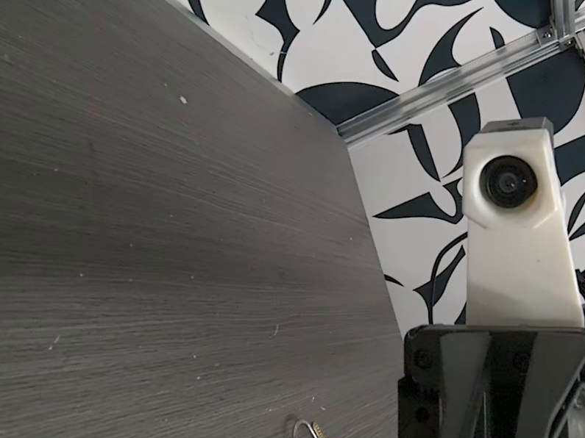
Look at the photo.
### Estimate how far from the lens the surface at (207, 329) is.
41.0 cm

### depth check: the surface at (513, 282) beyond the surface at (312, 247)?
no

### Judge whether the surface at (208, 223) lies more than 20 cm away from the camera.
yes

